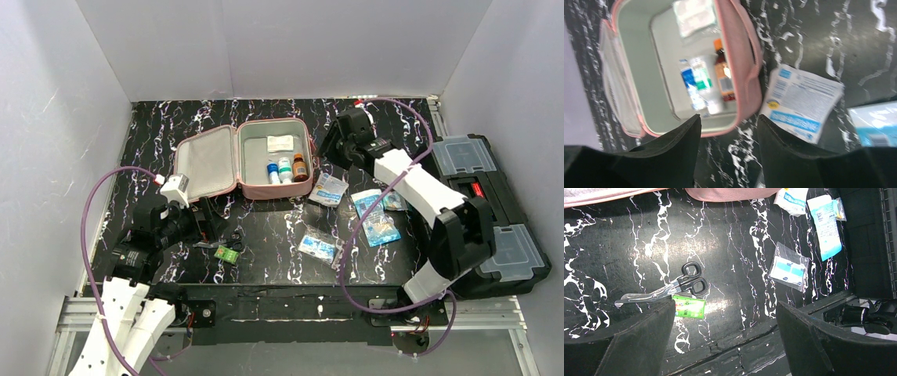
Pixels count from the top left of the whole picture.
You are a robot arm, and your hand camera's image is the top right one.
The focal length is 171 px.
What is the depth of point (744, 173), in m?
0.341
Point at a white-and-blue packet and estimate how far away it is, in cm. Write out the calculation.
Location: (799, 102)
Edge pixels: (766, 92), (829, 114)
Span in the image = sqrt((829 - 766)^2 + (114 - 92)^2) = 67 px
Physical span ≈ 9.2 cm
Distance from the camera = focal length * physical span / span in the image = 171 * 9.2 / 67 = 23.5 cm
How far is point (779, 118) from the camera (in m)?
0.267
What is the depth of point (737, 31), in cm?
23.3
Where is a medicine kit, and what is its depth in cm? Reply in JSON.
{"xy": [742, 59], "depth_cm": 23.5}
